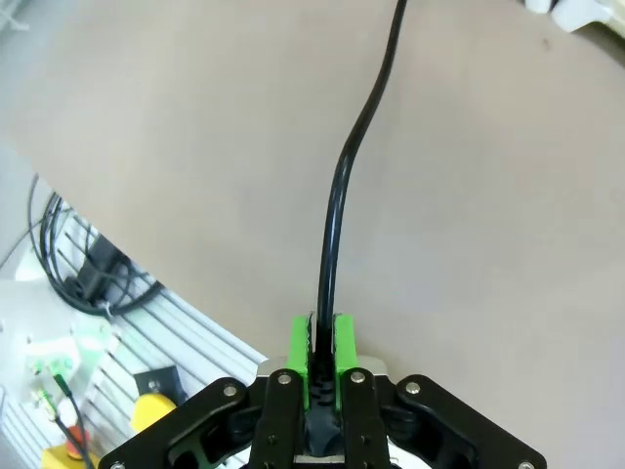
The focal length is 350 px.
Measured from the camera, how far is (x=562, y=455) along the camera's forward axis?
190mm

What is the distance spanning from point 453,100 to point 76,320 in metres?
0.51

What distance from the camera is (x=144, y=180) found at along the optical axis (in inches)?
10.90

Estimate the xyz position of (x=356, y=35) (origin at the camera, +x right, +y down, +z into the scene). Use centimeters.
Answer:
(3.8, -17.9, 27.1)

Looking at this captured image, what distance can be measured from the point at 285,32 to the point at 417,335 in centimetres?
27.5

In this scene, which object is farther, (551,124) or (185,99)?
(185,99)

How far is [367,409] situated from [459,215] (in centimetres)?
18.3

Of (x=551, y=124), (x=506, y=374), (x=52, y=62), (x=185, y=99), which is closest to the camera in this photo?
(x=506, y=374)

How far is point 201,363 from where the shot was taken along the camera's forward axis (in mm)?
394

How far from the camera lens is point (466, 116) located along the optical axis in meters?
0.25

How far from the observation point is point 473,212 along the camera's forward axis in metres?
0.23

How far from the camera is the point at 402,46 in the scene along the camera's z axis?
10.36 inches

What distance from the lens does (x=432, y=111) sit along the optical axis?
0.821ft

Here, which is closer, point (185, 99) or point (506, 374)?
point (506, 374)

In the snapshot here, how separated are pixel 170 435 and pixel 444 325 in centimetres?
19.4

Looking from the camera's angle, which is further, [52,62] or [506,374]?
[52,62]

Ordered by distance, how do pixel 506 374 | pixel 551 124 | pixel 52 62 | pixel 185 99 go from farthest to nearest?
pixel 52 62
pixel 185 99
pixel 551 124
pixel 506 374

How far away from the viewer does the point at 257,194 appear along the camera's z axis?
0.26 metres

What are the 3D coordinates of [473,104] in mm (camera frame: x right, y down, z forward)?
(127, -109, 247)

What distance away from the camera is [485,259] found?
0.23 meters

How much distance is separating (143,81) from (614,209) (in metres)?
0.45

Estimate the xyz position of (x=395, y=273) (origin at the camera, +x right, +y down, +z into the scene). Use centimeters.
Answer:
(5.6, 2.1, 23.6)

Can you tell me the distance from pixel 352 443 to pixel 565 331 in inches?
8.73
